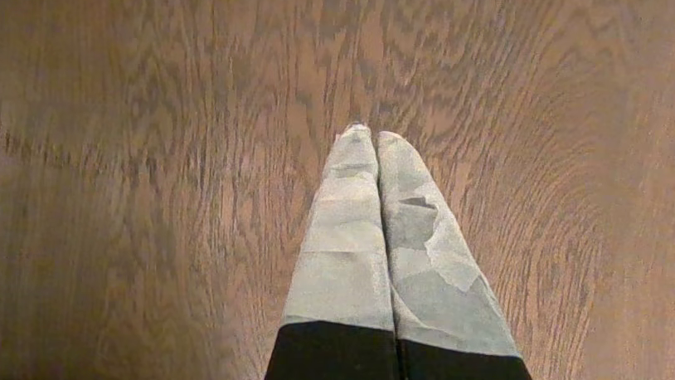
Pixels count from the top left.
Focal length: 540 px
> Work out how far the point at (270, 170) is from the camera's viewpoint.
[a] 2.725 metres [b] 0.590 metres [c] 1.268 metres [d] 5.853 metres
[b]
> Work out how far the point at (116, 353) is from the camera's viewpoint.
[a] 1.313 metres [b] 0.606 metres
[b]
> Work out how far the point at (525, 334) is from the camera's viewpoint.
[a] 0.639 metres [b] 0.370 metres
[a]
